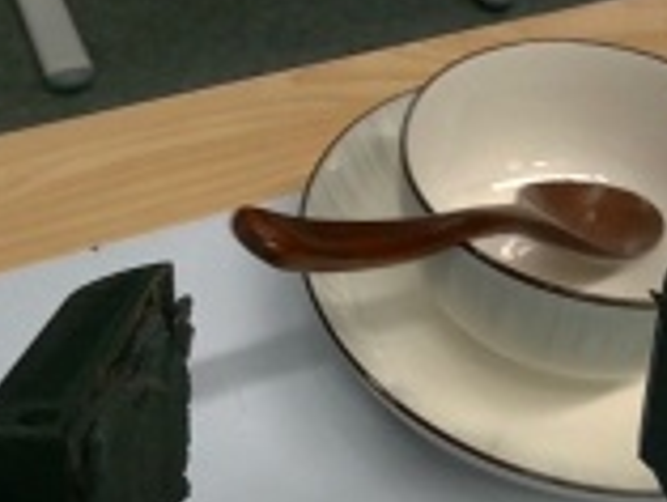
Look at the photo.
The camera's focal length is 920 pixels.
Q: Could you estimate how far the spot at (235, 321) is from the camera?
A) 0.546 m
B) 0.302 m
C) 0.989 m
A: B
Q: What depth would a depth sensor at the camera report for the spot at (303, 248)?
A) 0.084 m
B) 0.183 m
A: B
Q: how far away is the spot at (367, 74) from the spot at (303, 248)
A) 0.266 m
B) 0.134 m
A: A
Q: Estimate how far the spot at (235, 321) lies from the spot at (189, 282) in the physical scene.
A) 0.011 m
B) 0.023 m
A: B
